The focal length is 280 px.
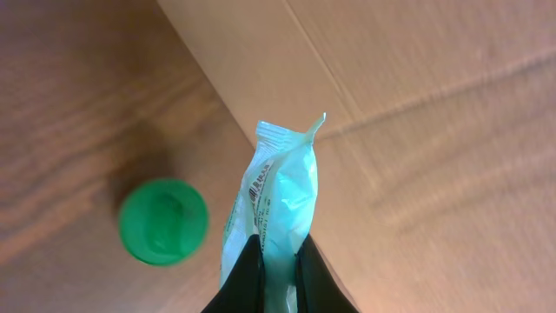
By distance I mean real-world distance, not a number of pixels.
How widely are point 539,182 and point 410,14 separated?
124 mm

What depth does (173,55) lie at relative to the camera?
33.2 centimetres

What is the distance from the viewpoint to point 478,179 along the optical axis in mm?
186

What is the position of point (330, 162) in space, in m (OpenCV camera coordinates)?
(0.053, 0.007, 0.274)

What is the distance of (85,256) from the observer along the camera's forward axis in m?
0.254

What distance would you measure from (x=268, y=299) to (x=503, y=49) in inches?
6.54

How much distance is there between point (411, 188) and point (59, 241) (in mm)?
304

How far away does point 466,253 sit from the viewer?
0.220 m

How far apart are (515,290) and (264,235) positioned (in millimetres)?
231

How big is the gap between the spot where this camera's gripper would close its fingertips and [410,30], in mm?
156

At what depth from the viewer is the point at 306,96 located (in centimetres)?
25.3

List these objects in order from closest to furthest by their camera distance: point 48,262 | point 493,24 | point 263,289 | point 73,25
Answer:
point 263,289 → point 493,24 → point 48,262 → point 73,25

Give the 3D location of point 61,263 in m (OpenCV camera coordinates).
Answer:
(-0.188, 0.095, 0.245)

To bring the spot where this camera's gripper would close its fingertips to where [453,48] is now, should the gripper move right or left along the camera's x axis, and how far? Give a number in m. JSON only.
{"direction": "right", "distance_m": 0.101}

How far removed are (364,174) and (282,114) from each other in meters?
0.100

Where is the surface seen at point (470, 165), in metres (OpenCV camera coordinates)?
(0.129, 0.007, 0.184)

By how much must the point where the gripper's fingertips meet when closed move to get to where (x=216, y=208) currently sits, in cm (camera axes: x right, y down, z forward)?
(-6.7, 2.6, 22.9)

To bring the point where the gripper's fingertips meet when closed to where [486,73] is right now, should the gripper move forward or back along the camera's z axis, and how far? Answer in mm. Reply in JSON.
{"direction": "forward", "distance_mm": 59}

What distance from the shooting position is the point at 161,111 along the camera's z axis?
312 millimetres

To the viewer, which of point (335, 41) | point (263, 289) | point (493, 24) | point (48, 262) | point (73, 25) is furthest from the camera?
point (73, 25)

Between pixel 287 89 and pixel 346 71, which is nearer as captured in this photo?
pixel 346 71

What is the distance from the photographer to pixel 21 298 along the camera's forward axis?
0.228 metres

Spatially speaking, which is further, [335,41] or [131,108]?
[131,108]

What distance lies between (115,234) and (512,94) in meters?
0.325

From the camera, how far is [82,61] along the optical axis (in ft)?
0.924

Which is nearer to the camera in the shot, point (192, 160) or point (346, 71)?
point (346, 71)

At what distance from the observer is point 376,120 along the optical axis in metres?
0.215
